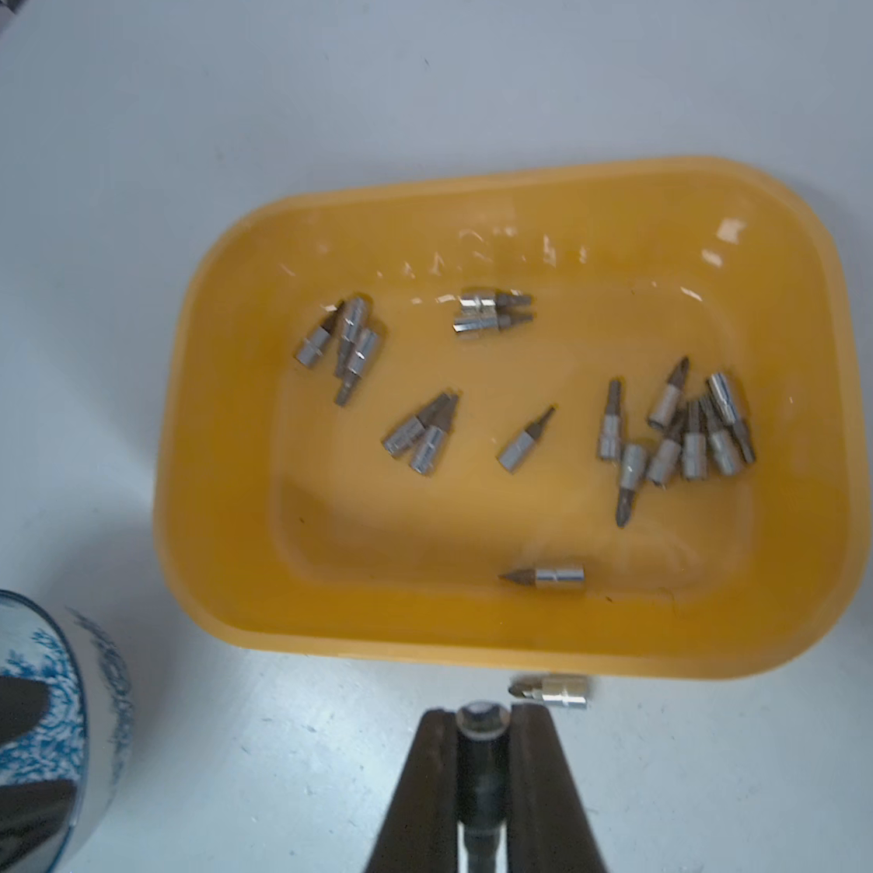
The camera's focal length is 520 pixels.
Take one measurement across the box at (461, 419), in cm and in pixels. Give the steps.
True size ≈ 23.9 cm
Edge pixels: (164, 419), (862, 419)
Size in pixels = 862 - 164 = 698 px
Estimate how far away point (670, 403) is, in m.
0.225
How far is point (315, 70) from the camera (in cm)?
31.0
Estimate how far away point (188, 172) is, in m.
0.312
